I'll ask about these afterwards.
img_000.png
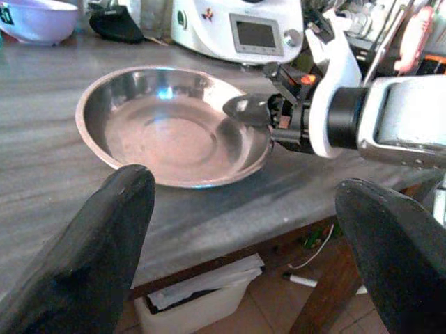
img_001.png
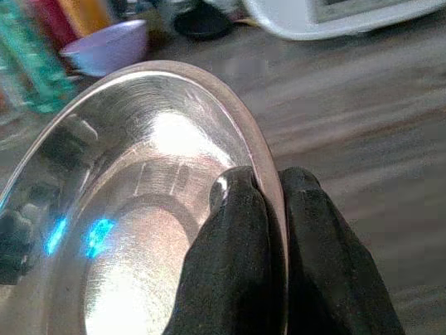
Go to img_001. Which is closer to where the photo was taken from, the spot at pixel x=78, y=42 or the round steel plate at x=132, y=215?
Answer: the round steel plate at x=132, y=215
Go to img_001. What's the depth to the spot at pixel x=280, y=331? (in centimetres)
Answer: about 6.6 cm
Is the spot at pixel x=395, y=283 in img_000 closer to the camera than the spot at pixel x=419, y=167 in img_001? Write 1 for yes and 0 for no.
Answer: 1
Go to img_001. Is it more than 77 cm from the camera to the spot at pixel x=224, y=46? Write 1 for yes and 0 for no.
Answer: 0
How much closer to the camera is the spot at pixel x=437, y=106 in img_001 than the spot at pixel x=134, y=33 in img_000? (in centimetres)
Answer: 38.9 cm
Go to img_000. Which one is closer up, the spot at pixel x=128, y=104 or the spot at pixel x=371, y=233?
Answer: the spot at pixel x=371, y=233
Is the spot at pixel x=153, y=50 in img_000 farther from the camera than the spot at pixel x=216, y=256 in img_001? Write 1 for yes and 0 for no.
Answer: 1
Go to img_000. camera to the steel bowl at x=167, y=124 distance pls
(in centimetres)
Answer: about 29.1 cm
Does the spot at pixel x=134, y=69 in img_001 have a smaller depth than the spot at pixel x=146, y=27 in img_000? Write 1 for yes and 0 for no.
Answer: 1
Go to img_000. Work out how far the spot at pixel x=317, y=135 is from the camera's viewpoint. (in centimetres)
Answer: about 21.4 cm
